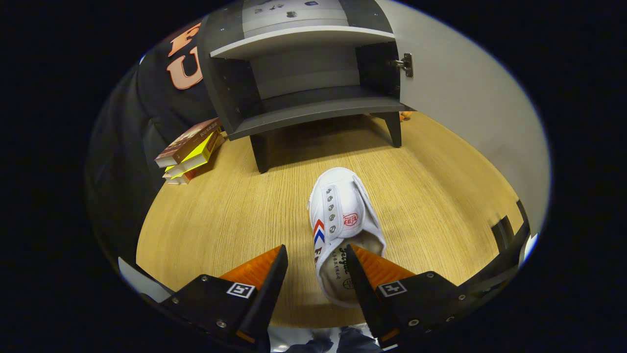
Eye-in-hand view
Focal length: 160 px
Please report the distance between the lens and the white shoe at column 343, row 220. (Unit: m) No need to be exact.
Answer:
0.15 m
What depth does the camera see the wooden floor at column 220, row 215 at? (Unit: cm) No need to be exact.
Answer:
27 cm
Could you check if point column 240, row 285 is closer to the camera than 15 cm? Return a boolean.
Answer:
true
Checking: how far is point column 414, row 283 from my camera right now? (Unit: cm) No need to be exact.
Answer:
6 cm
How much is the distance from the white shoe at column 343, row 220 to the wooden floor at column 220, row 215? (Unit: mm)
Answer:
250 mm
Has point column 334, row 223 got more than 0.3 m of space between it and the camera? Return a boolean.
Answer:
false
